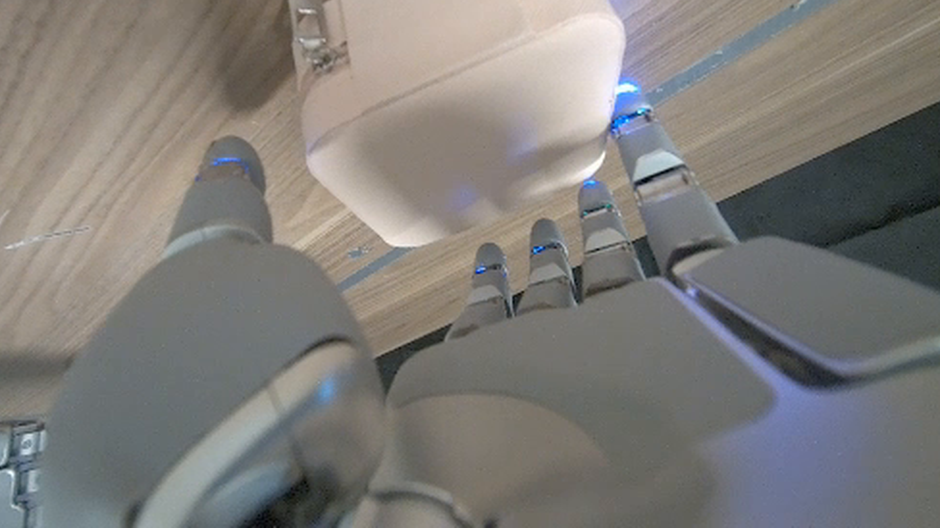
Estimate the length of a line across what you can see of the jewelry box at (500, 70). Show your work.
True size ≈ 8.8 cm
Edge pixels: (302, 104), (623, 49)
Apparent size = √((623 − 302)² + (104 − 49)²) = 326 px
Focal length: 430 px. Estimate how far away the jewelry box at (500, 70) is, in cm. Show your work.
Distance from the camera = focal length × true size ÷ apparent size = 430 × 8.8 ÷ 326 = 11.6 cm
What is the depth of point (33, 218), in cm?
18.7
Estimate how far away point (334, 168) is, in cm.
12.1
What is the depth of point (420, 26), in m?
0.117
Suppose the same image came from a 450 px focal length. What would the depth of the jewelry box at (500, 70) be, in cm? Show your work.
Distance from the camera = focal length × true size ÷ apparent size = 450 × 8.8 ÷ 326 = 12.1 cm
